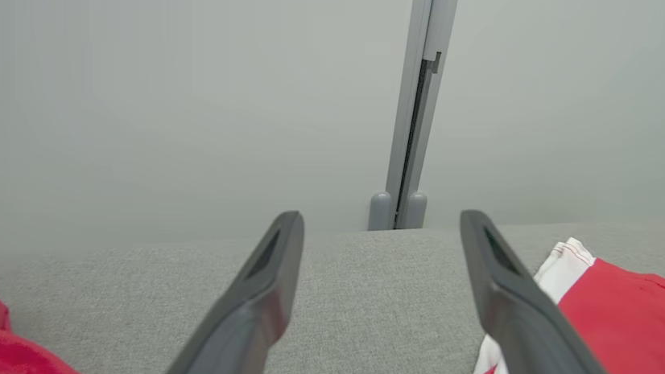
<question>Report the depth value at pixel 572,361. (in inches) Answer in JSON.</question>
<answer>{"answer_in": 2.3}</answer>
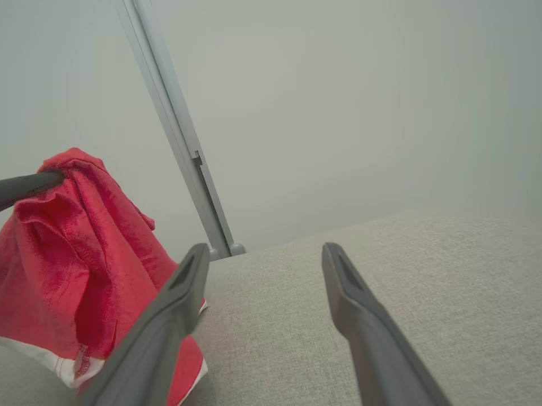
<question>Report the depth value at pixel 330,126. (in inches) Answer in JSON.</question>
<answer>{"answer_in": 26.0}</answer>
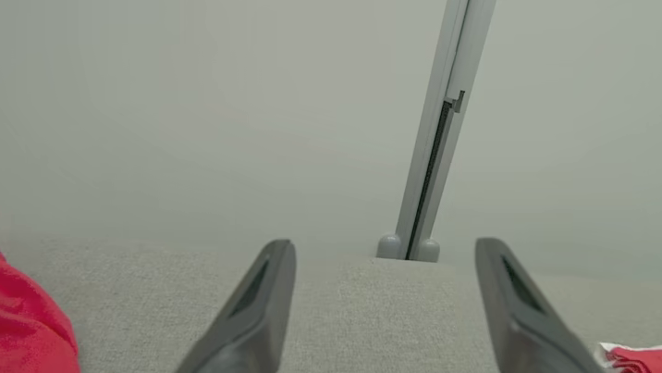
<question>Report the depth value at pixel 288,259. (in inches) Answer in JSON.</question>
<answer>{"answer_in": 3.9}</answer>
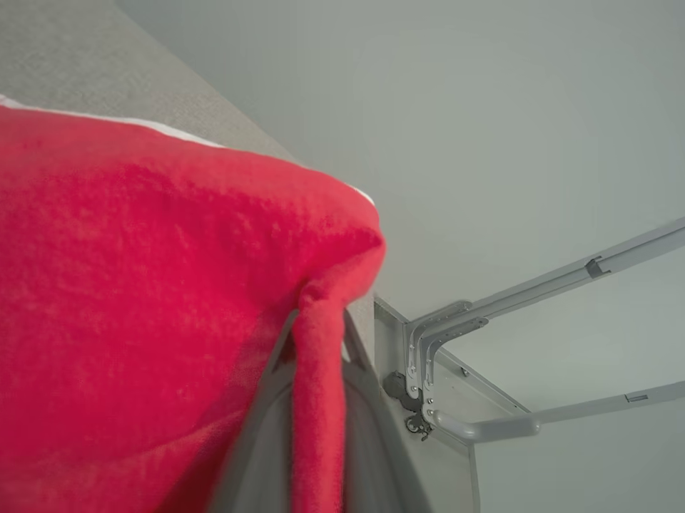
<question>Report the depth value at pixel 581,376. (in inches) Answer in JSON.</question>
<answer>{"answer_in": 40.3}</answer>
